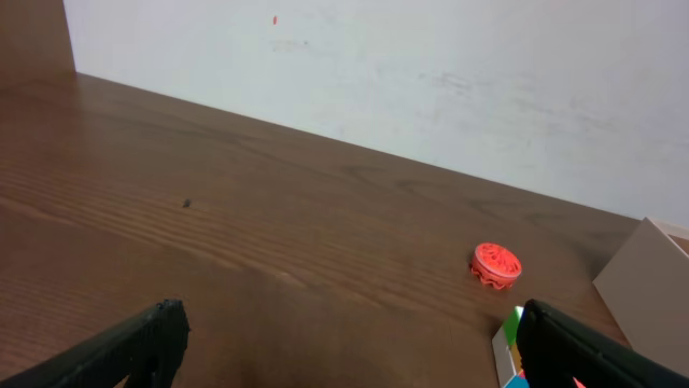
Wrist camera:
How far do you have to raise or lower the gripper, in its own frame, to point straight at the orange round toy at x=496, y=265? 16.2 centimeters down
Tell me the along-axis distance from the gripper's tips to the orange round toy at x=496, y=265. roughly 23.4 centimeters
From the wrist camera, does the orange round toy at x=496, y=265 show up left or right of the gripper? right
